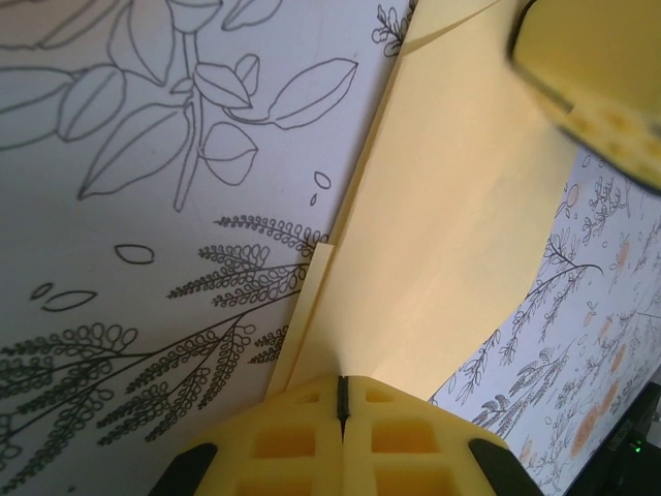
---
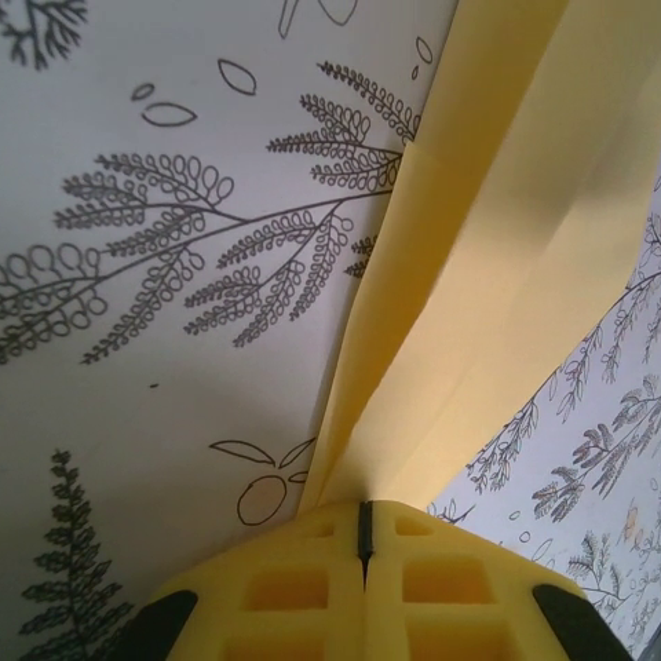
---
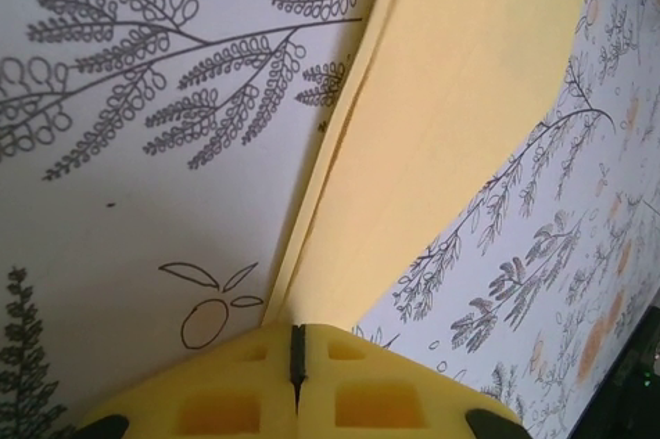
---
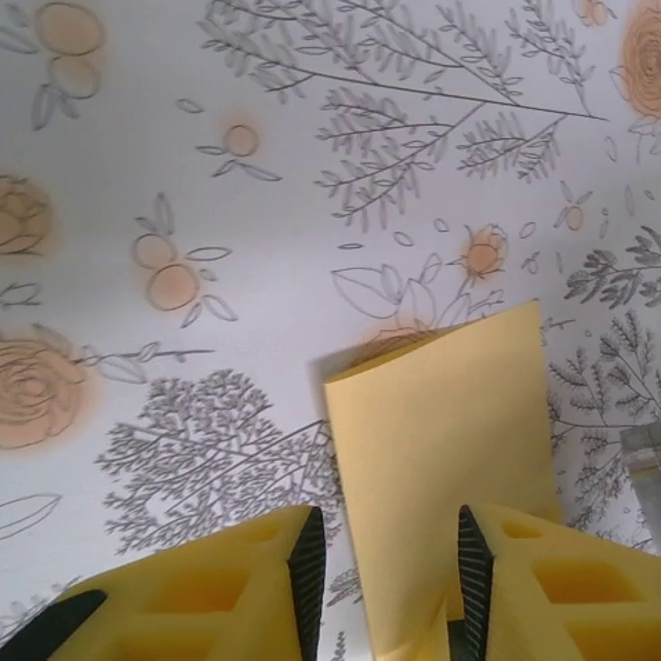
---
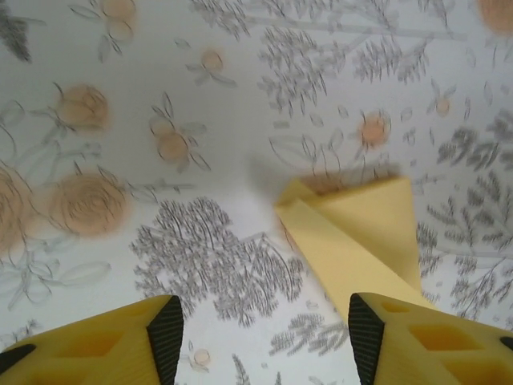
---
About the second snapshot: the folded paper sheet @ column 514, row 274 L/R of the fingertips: right
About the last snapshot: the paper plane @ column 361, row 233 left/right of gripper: right
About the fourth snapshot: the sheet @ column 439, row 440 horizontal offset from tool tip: 1.8cm to the right
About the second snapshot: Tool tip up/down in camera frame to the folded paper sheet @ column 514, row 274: up
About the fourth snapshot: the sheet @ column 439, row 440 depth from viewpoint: 19.1cm
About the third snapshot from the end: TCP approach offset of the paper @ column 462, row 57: 4.4cm
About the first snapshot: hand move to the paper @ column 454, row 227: 3.0cm to the right, 3.0cm up, 3.0cm forward
